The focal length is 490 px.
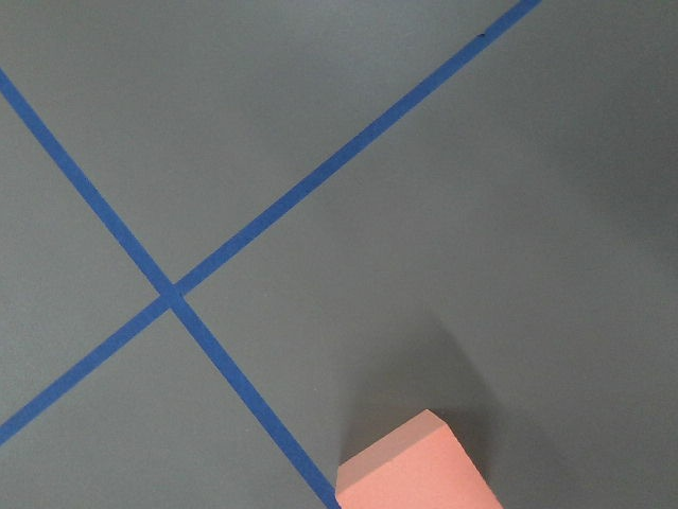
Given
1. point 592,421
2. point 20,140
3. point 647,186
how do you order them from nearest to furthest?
point 592,421
point 647,186
point 20,140

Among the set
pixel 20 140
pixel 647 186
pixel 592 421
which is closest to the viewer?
pixel 592 421

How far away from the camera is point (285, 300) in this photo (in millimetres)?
306

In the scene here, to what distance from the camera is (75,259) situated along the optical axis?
0.316 meters

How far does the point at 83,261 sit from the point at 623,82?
37.0 cm

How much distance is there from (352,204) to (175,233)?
115mm

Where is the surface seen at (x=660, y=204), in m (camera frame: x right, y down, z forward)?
(0.201, -0.032, 0.308)

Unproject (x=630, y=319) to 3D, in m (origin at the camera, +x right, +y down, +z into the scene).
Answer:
(0.176, 0.039, 0.296)

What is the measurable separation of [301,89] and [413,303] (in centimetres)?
16.0

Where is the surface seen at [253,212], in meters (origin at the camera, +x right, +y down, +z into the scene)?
(-0.055, -0.027, 0.317)

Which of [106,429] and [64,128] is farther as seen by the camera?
[64,128]

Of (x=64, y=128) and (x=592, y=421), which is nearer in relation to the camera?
(x=592, y=421)

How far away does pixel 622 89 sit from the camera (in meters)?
0.322

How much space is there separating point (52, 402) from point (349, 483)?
19.3 cm

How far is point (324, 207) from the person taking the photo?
31.6cm

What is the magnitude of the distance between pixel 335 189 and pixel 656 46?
23.4 cm

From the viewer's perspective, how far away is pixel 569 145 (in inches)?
12.47

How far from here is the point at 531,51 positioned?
0.329 metres

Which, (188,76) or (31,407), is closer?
(31,407)

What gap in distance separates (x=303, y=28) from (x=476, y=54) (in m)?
0.119

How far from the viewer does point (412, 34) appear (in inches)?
13.18

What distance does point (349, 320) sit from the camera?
0.303 metres

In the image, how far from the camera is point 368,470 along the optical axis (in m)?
0.239
